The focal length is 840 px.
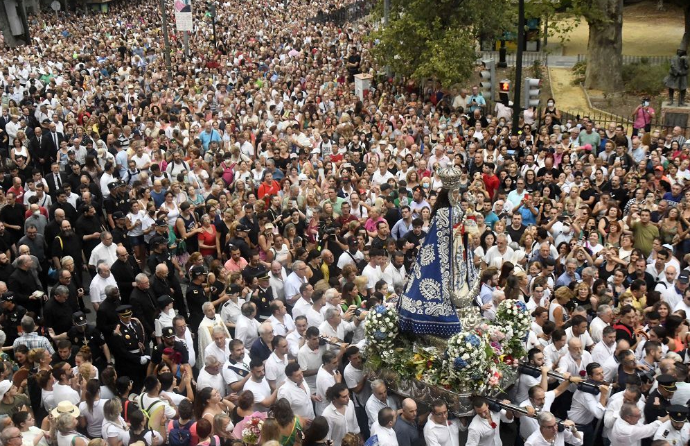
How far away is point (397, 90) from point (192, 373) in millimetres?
15252

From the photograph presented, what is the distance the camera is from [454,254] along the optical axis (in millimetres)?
8637

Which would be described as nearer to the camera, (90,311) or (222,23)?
(90,311)

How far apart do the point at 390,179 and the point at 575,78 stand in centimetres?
1641

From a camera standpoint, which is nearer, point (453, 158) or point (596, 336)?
point (596, 336)

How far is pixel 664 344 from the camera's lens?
9.34m

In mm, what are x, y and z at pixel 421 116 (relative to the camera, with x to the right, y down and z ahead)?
(1828, -2531, 20054)

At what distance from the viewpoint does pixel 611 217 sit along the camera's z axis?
12.5m

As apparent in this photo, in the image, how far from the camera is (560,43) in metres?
30.6

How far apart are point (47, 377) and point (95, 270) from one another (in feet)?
12.2

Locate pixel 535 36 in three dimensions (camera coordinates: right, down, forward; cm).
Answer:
(623, -608, 2738)

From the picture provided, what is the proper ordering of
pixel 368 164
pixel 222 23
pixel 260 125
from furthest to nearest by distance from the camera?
pixel 222 23, pixel 260 125, pixel 368 164

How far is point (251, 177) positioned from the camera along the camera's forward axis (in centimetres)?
1493

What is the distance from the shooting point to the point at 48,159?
17.3 metres

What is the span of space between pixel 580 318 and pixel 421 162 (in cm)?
641

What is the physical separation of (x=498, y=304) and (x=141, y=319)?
4.31 metres

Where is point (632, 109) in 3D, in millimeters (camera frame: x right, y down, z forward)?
(8742, -3430, 25484)

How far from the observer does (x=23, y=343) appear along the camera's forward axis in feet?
30.6

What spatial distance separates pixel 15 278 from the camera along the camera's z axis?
10999 mm

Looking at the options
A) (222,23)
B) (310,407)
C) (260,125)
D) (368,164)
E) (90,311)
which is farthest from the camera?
(222,23)

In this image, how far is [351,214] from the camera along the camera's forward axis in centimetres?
1344

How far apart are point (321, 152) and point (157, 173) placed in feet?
12.9

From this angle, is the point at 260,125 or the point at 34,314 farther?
the point at 260,125
